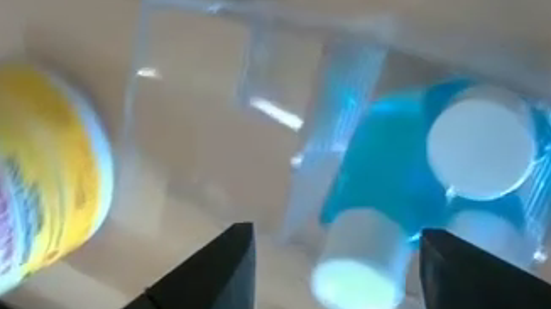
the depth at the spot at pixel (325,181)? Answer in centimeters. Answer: 23.7
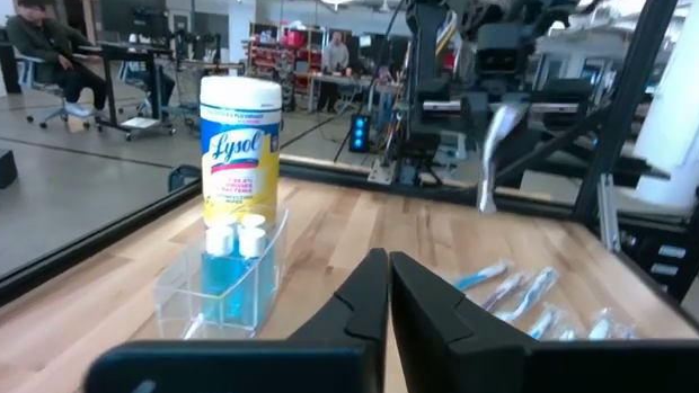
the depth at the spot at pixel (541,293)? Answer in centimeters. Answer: 38.2
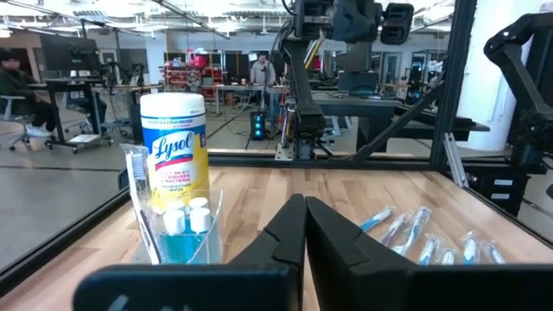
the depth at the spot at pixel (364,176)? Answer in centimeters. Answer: 66.2
